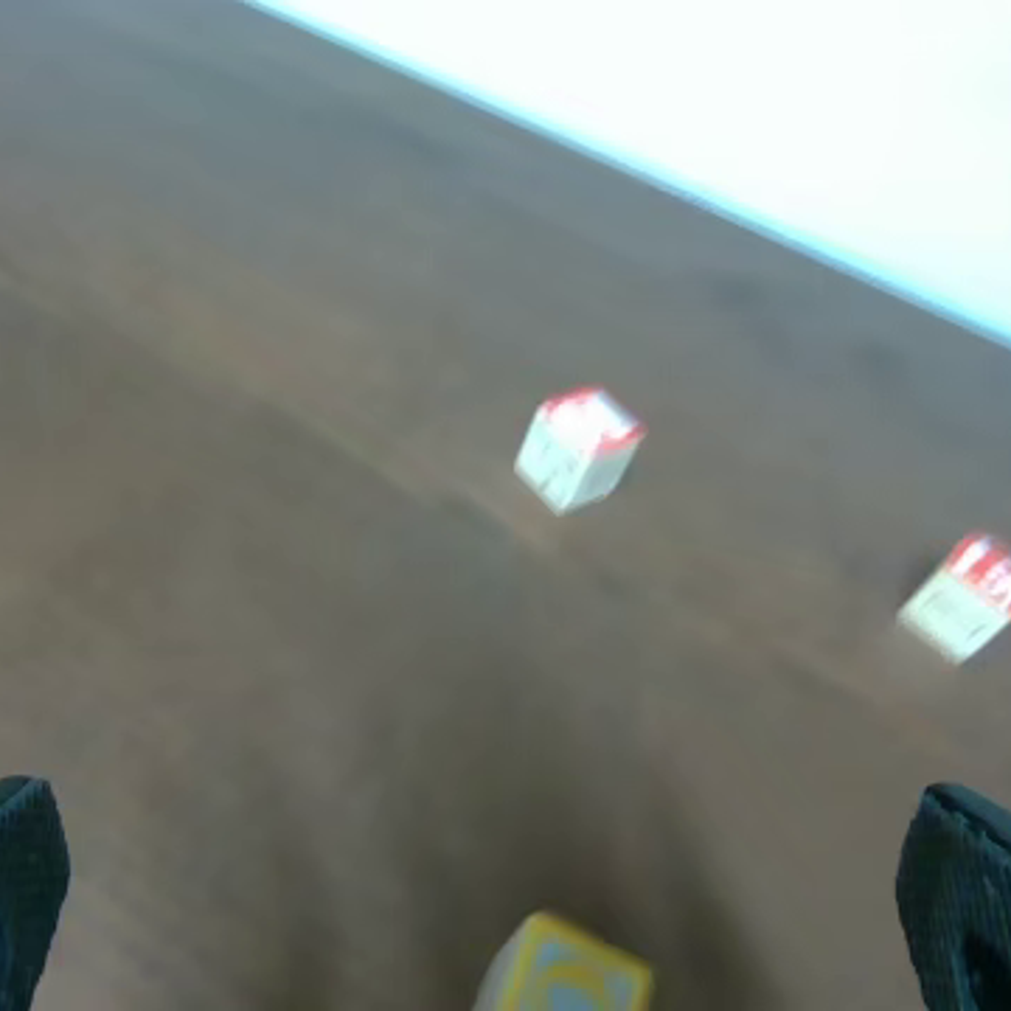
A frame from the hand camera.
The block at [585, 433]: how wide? Maybe 0.044 meters.
